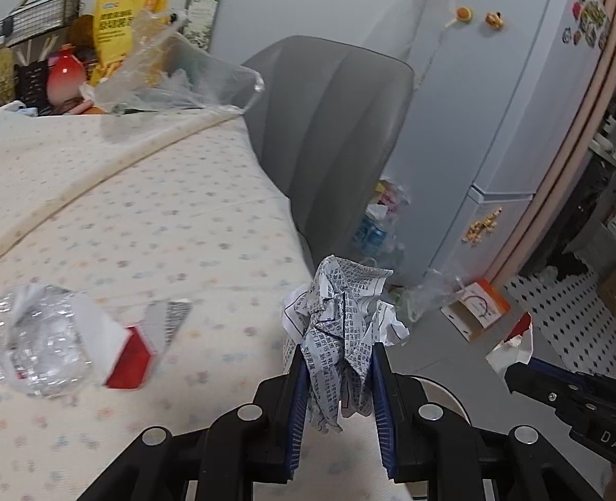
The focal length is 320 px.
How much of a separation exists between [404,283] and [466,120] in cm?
65.8

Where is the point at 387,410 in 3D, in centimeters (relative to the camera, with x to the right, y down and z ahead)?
(2.1, 4.3, 7.5)

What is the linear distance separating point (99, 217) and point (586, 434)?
1.311 ft

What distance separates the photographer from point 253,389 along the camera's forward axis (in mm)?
176

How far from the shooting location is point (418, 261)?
1.165 meters

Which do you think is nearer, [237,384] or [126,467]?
[126,467]

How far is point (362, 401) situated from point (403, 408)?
0.116ft

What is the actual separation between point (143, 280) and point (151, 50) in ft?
0.939

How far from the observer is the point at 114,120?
41.9 cm

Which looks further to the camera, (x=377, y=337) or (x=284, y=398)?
(x=377, y=337)

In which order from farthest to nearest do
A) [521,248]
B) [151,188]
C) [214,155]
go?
[521,248]
[214,155]
[151,188]

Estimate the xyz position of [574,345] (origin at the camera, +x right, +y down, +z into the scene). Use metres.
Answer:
(1.455, 0.502, 1.227)

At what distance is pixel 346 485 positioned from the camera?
0.453 feet

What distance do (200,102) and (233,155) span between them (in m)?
0.119

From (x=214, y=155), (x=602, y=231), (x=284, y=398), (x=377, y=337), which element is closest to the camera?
(x=284, y=398)

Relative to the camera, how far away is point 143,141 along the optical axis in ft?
1.176

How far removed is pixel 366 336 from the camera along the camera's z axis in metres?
0.117

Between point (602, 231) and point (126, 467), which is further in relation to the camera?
point (602, 231)

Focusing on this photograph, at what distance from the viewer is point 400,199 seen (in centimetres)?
118.1

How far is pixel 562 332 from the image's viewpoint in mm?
1292

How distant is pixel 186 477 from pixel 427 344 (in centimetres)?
120.9

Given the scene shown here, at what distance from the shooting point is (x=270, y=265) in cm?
25.7

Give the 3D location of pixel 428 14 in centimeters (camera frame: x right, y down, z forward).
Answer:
(39.8, -85.5, 84.1)
